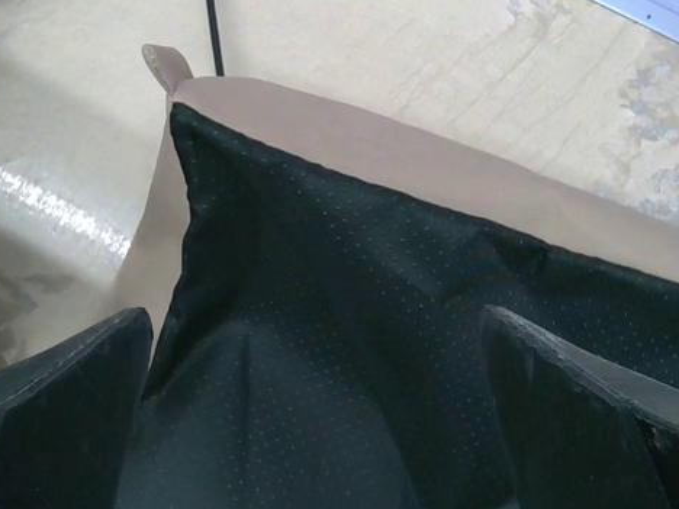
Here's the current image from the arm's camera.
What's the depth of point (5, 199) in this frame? roughly 38.3 centimeters
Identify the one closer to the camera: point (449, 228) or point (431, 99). point (449, 228)
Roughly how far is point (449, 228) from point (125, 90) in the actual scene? roughly 26.5 centimeters
